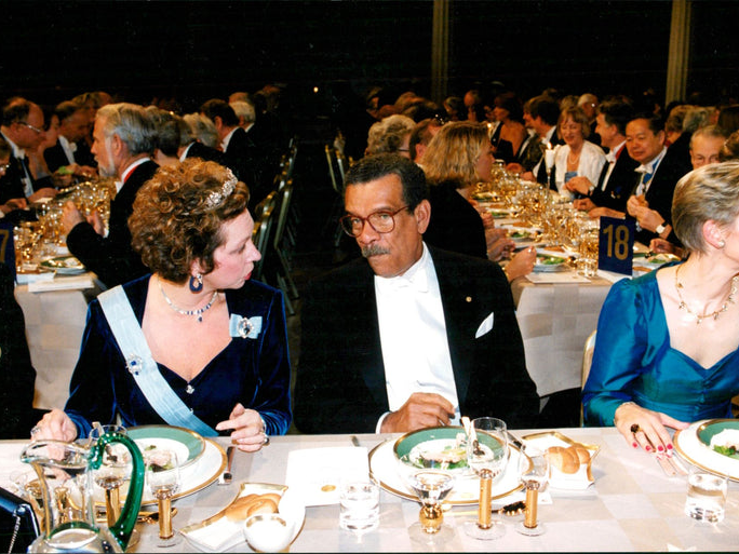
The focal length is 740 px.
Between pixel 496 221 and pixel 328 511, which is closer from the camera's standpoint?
pixel 328 511

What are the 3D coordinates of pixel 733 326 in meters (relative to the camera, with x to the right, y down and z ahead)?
(1.04, 0.14, 2.10)

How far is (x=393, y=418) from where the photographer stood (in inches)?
82.7

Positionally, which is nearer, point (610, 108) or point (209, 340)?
point (209, 340)

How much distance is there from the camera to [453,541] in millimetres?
1336

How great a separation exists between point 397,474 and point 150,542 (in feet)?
1.66

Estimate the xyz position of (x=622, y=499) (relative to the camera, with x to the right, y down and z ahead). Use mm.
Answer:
(512, 450, 1479)

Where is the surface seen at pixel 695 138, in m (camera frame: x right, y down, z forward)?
(1.90, -0.81, 4.26)

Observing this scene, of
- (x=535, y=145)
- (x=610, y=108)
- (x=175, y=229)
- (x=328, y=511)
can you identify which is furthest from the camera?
(x=535, y=145)

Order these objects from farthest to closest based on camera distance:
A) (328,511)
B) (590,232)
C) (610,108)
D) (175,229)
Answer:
(610,108) → (590,232) → (175,229) → (328,511)

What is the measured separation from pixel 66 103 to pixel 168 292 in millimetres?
6753

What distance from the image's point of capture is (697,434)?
1.69 meters

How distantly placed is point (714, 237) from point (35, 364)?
2774 mm

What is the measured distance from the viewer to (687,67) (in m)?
10.4

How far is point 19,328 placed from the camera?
2.41 m

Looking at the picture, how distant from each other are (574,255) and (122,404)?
255 cm

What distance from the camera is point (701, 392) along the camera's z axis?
2.10 metres

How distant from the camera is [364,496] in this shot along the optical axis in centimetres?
138

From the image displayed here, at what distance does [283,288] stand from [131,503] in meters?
4.87

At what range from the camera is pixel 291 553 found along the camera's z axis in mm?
1317

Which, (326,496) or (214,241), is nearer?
(326,496)

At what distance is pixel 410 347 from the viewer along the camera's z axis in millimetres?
2406

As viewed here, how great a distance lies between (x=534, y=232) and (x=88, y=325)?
304cm
